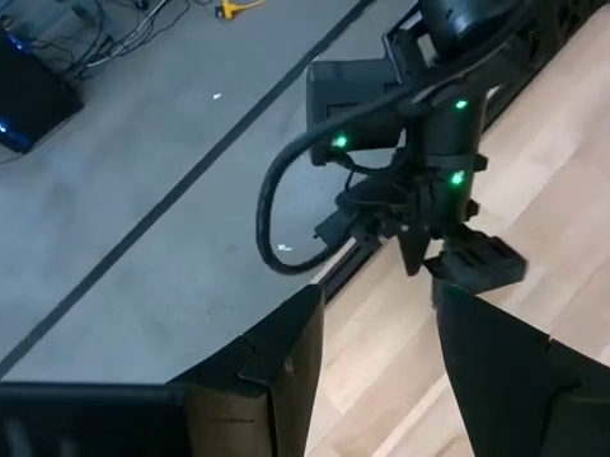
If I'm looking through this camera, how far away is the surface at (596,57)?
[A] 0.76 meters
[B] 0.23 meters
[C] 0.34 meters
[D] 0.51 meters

D

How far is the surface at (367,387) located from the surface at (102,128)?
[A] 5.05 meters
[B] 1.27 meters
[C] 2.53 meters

C

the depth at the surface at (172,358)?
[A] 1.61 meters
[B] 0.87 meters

A

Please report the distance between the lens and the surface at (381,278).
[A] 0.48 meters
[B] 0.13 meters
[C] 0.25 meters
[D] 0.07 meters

A

